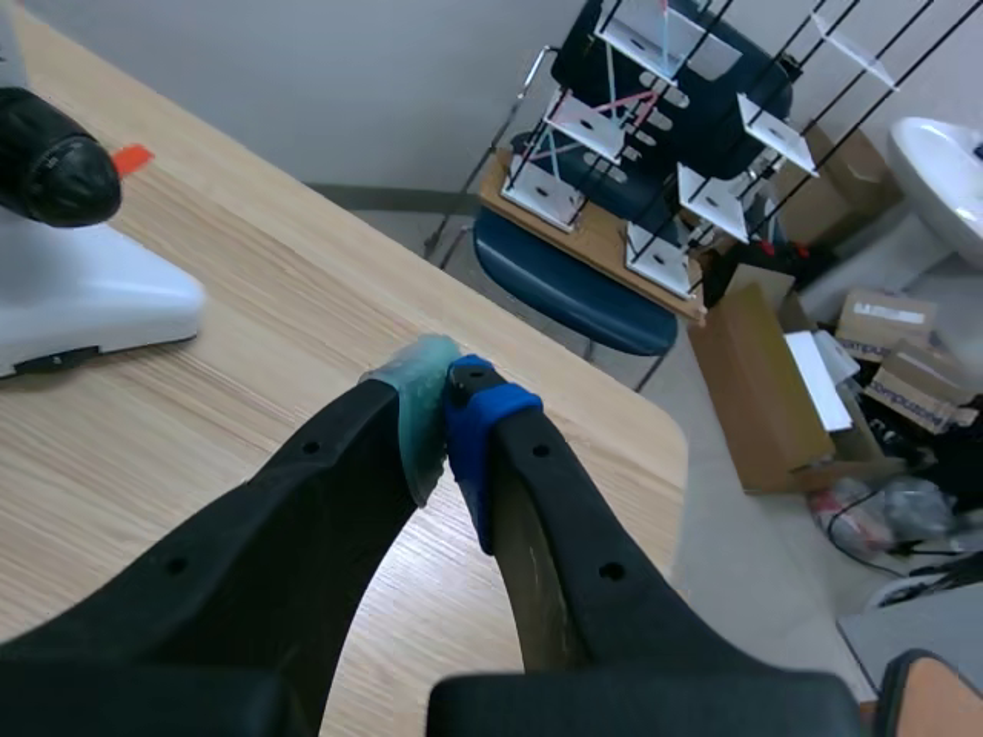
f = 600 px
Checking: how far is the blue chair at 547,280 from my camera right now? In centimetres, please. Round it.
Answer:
108 cm
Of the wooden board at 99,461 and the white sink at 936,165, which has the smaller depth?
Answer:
the wooden board
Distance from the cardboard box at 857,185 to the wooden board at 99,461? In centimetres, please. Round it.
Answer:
217 cm
